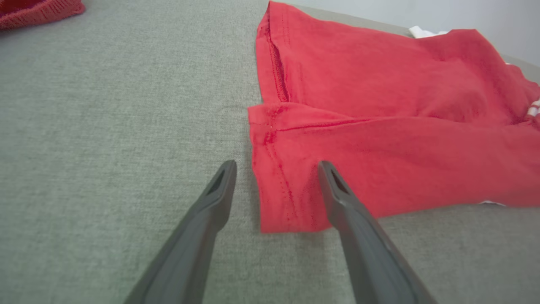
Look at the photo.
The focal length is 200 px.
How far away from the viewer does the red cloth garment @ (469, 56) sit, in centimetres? 20.2 cm
